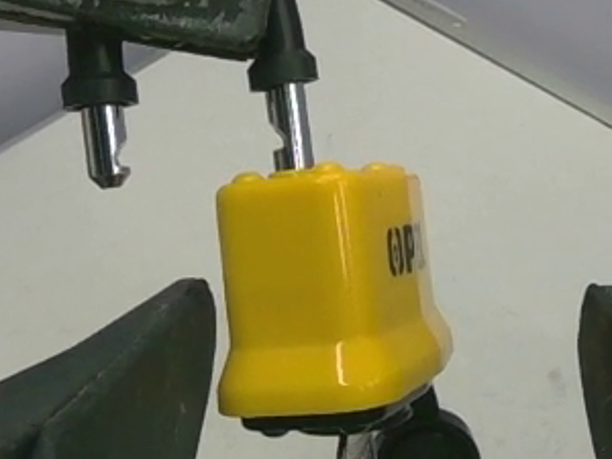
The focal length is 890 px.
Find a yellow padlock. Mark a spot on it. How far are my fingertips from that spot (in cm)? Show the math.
Where the fingertips would meet: at (393, 299), depth ≈ 14.9 cm
Yellow padlock: at (343, 343), depth ≈ 12.0 cm
Forward = object depth - fingertip depth = 12.0 - 14.9 = -2.9 cm
Right of the fingertips ≈ -0.6 cm
Down from the fingertips ≈ 0.3 cm
Distance = √(forward² + right² + down²) = √((-2.9)² + (-0.6)² + 0.3²) = 3.0 cm
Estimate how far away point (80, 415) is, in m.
0.089
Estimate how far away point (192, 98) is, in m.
0.809
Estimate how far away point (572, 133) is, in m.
0.816
